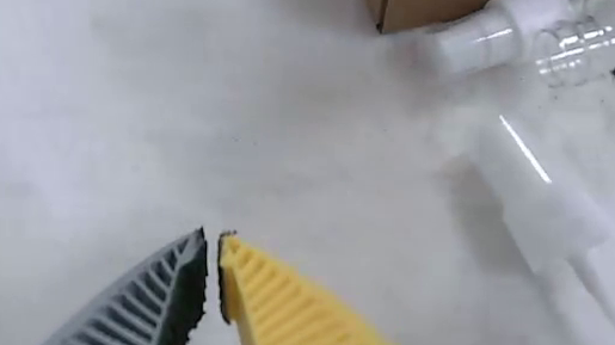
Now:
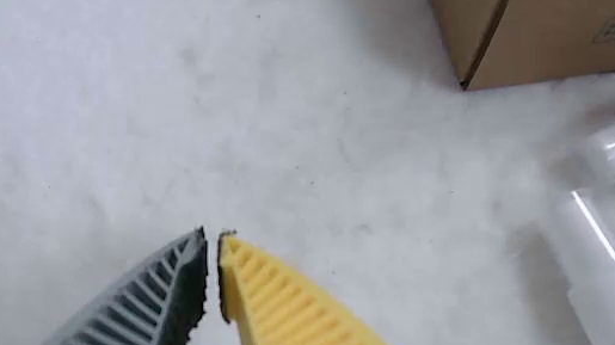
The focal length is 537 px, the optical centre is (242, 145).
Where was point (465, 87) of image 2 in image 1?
[380, 30]
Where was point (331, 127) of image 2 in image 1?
[255, 90]
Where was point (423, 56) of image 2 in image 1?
[339, 5]
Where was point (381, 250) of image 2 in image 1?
[318, 205]
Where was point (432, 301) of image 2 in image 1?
[372, 247]
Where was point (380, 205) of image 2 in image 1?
[312, 161]
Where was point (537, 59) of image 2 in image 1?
out of view
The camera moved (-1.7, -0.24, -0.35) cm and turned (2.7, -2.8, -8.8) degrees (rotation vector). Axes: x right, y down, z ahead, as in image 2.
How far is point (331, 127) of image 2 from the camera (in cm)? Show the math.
Match in image 1: (255, 90)
Lens distortion: small
Corrected for the turn = (255, 90) rotated by (-2.7, 2.8, 8.8) degrees = (287, 120)
Shift in x = 287 - 331 = -44 px
Pixels from centre = 287 - 242 = 45 px
Depth = (focal length * move right - pixels from centre * move ahead) / shift = (537 * (-1.7) - 45 * (-0.35)) / (-44) = (-912.9 - (-15.75)) / (-44) = -897.15 / (-44) = 20.4 cm
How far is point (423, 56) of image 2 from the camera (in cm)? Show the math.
Match in image 1: (339, 5)
Lens distortion: small
Corrected for the turn = (339, 5) rotated by (-2.7, 2.8, 8.8) degrees = (384, 49)
Shift in x = 384 - 423 = -39 px
Pixels from centre = 384 - 242 = 142 px
Depth = (focal length * move right - pixels from centre * move ahead) / shift = (537 * (-1.7) - 142 * (-0.35)) / (-39) = (-912.9 - (-49.7)) / (-39) = -863.2 / (-39) = 22.1 cm
